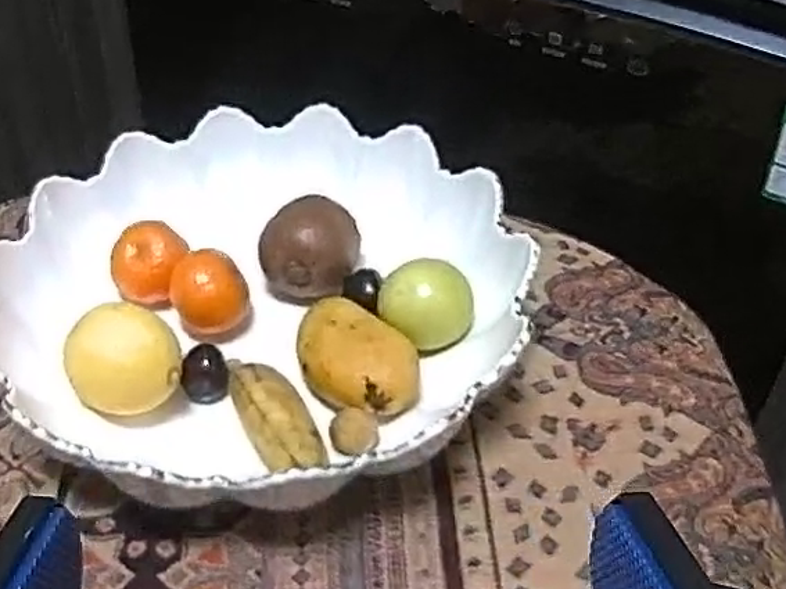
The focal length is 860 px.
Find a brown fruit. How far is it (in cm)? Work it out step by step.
Location: (309, 243)
Edge pixels: (260, 264), (358, 231)
Size in pixels = √((358 - 260)² + (264 - 231)²) = 103 px
Physical size ≈ 5.6 cm
Depth = focal length · physical size / size in pixels = 860 · 5.6 / 103 = 46.8 cm
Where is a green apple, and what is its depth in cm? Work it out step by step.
Location: (424, 302)
Edge pixels: (393, 270), (467, 335)
Size in pixels = √((467 - 393)² + (335 - 270)²) = 98 px
Physical size ≈ 5.0 cm
Depth = focal length · physical size / size in pixels = 860 · 5.0 / 98 = 43.9 cm
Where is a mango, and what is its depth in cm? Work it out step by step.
Location: (356, 354)
Edge pixels: (300, 325), (417, 403)
Size in pixels = √((417 - 300)² + (403 - 325)²) = 141 px
Physical size ≈ 7.0 cm
Depth = focal length · physical size / size in pixels = 860 · 7.0 / 141 = 42.7 cm
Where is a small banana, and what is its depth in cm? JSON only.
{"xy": [277, 413], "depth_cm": 38.1}
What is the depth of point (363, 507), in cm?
38.6
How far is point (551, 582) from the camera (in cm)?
34.8
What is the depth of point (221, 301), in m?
0.446
